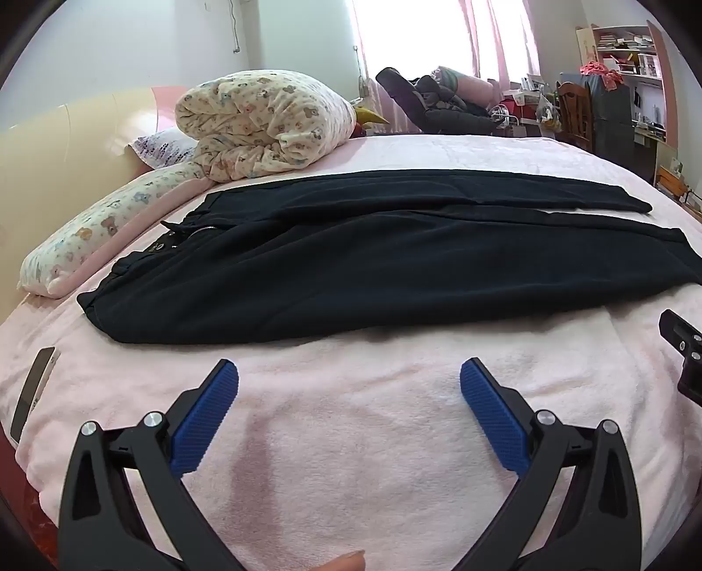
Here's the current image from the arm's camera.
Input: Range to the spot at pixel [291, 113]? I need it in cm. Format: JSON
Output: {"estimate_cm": 59.6}
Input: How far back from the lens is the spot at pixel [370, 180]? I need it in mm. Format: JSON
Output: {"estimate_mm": 462}
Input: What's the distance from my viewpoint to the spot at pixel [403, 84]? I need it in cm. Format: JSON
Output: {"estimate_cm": 129.2}
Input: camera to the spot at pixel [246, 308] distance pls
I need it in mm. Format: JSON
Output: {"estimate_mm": 180}
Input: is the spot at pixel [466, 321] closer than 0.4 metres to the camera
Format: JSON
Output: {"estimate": true}
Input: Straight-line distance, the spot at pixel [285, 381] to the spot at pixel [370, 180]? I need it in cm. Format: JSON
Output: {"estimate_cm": 41.5}
